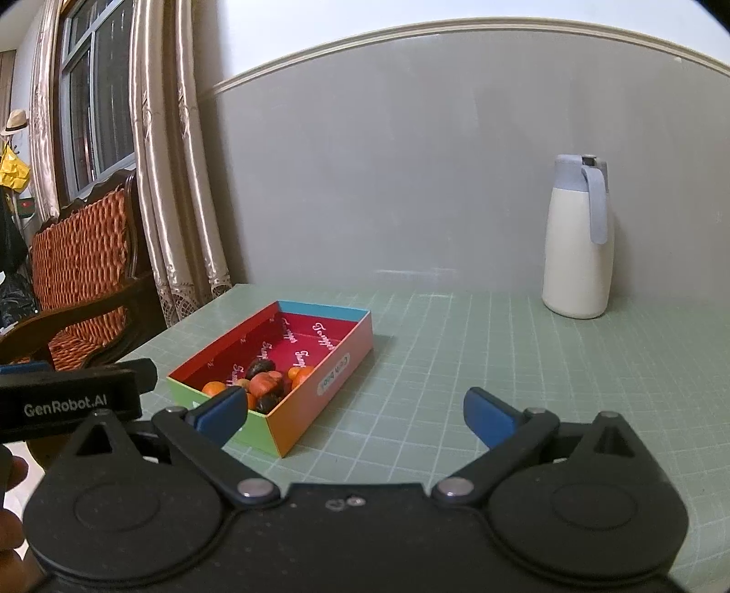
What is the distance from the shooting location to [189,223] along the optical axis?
78.0cm

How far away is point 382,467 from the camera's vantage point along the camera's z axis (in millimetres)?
286

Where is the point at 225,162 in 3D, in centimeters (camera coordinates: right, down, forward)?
(-34.7, -38.4, 77.6)

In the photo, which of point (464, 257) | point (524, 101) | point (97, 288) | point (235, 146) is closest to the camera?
point (524, 101)

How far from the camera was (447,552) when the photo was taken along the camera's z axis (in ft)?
0.133

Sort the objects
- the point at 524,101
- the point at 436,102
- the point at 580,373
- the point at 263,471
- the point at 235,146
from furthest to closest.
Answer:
1. the point at 235,146
2. the point at 436,102
3. the point at 524,101
4. the point at 580,373
5. the point at 263,471

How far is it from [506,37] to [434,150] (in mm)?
288

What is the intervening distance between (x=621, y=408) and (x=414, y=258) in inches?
19.52

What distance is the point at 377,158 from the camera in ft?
2.095

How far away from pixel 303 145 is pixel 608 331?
2.304ft

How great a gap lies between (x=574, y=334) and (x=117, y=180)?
1274 mm

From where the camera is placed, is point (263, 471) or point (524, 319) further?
point (524, 319)

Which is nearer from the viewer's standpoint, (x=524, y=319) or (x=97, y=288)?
(x=524, y=319)

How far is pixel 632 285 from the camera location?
51.5cm

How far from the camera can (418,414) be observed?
1.140ft

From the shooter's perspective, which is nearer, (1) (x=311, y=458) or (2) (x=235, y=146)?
(1) (x=311, y=458)

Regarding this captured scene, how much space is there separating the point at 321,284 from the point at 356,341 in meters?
0.400

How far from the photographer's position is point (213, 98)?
709 mm

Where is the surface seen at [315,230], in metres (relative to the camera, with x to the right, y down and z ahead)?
(-0.099, -0.183, 0.758)

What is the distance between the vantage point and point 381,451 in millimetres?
304

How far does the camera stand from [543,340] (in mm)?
442

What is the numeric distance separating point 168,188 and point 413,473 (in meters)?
0.810

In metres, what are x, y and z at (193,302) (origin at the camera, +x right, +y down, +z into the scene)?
(-0.431, -0.021, 0.812)
